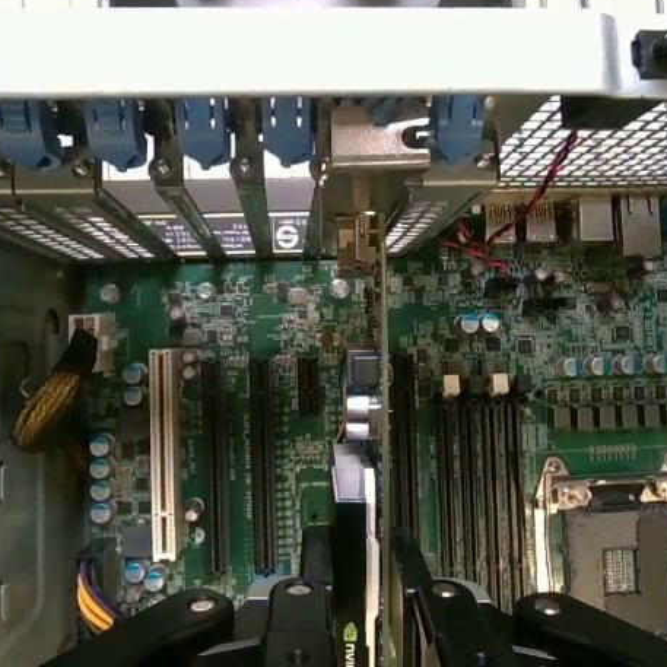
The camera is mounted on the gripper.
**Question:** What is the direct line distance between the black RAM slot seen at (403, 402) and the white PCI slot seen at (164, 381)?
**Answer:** 0.102 m or so.

